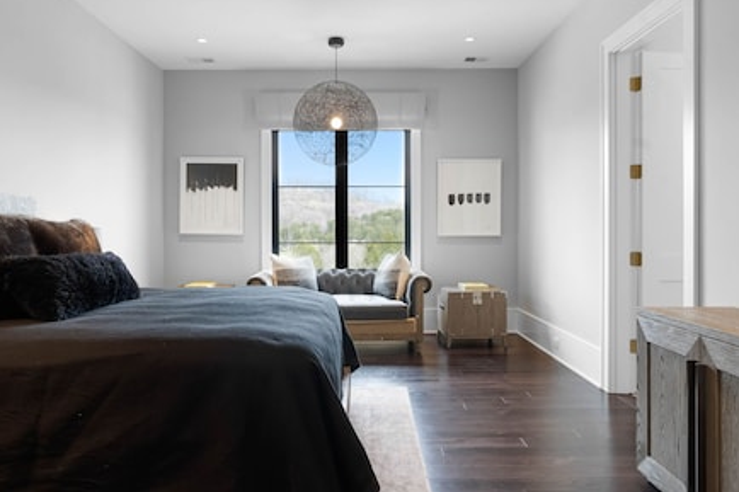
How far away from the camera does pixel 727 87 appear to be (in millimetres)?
2549

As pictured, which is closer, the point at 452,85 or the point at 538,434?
the point at 538,434

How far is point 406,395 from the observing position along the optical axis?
387 cm

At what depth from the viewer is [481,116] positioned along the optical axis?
6.12m

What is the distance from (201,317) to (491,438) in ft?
5.73

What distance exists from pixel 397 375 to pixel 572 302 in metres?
1.51

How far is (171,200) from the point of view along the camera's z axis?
6.09 meters

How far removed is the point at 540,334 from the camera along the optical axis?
5.38 metres

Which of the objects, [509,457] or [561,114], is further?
[561,114]

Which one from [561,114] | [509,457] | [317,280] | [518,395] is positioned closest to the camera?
[509,457]

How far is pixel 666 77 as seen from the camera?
3.81 m

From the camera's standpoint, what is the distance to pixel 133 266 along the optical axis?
17.5 feet

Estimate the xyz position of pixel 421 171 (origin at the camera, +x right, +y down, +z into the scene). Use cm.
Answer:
(55, -79, 613)

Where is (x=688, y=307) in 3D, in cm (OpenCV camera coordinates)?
(146, 28, 267)

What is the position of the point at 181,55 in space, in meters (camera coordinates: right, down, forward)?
(-1.80, -1.83, 5.51)

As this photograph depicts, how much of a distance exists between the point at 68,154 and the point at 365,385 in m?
2.67

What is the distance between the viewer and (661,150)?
383cm

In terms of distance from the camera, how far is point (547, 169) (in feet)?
17.0

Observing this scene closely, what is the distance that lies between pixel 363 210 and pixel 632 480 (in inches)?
164

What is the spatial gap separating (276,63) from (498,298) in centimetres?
317

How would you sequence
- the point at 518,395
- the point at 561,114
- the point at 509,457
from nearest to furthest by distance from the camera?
1. the point at 509,457
2. the point at 518,395
3. the point at 561,114

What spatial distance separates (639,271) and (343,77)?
11.7ft

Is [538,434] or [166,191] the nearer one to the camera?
[538,434]
